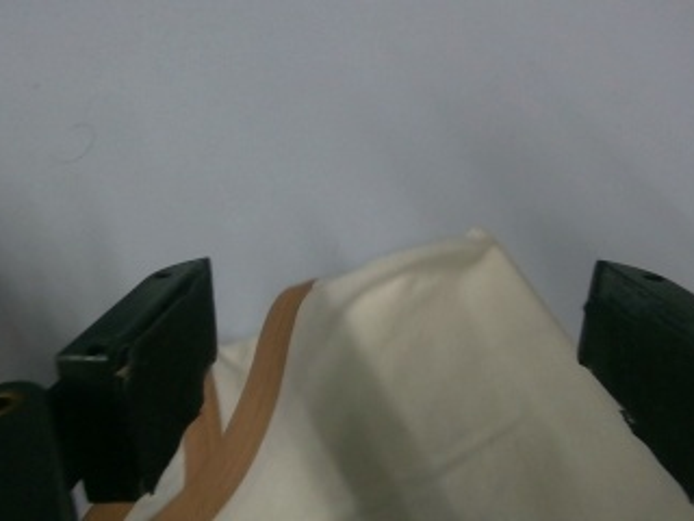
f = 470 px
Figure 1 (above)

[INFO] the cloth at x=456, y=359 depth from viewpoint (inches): 6
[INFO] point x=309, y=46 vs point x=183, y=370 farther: point x=309, y=46
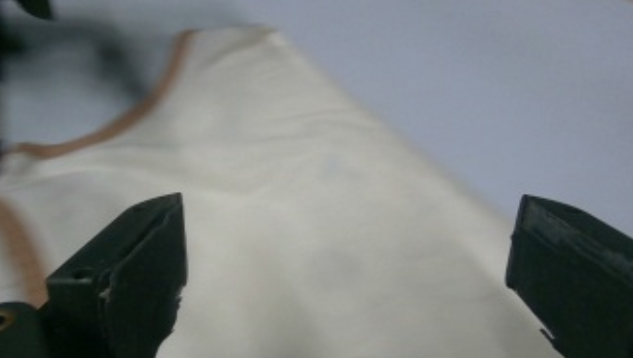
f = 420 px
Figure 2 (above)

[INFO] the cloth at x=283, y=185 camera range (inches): 9
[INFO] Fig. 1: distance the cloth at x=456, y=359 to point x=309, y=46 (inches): 6
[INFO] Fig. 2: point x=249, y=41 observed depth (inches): 13
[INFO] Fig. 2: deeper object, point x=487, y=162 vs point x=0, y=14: point x=0, y=14
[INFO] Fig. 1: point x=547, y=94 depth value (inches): 7
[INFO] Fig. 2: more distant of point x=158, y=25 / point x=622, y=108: point x=158, y=25
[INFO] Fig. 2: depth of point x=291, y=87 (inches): 11
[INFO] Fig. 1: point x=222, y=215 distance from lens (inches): 7
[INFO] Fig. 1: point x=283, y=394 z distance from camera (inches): 6
